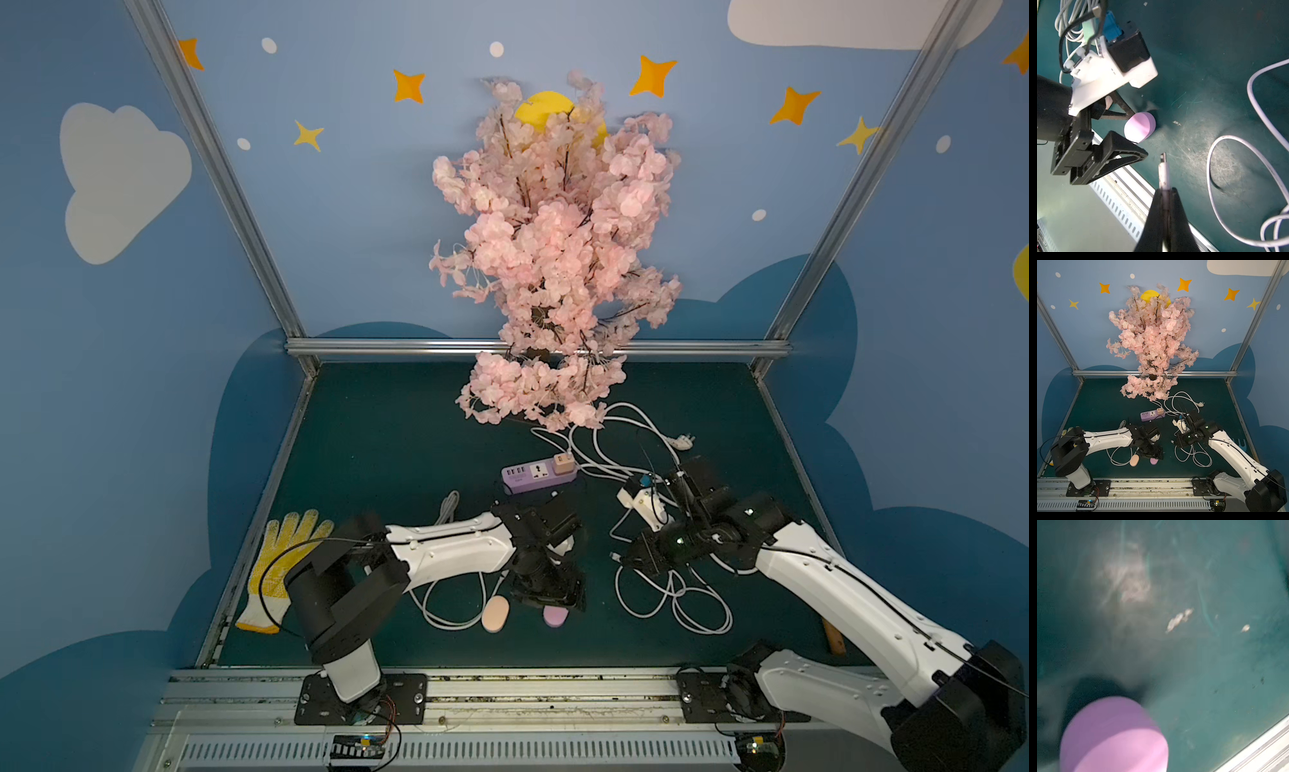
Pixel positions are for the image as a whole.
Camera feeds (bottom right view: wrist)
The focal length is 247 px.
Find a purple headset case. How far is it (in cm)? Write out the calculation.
Position in the image: (1111, 770)
Edge pixels: (1059, 770), (1166, 770)
Size in pixels = 1166 - 1059 = 107 px
Actual size: about 4.1 cm
Distance = focal length * actual size / size in pixels = 247 * 4.1 / 107 = 9.5 cm
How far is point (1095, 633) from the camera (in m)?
0.089
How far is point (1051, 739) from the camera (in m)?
0.100
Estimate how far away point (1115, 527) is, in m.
0.077
